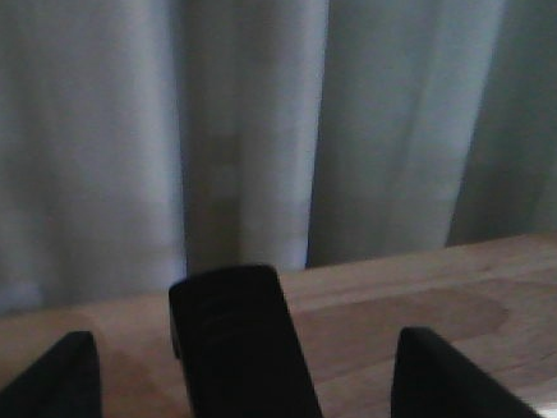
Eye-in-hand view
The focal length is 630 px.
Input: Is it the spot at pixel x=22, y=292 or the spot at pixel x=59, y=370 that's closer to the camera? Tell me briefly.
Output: Going with the spot at pixel x=59, y=370.
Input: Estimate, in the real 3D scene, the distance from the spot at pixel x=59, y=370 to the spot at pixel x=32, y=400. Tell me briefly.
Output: It's about 0.9 cm.
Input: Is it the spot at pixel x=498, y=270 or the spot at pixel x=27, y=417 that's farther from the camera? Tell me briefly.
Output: The spot at pixel x=498, y=270 is further.
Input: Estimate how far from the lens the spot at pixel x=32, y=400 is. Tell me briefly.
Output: The camera is 8.7 cm from the spot at pixel x=32, y=400.
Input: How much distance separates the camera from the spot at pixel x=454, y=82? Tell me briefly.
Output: 41.9 cm.
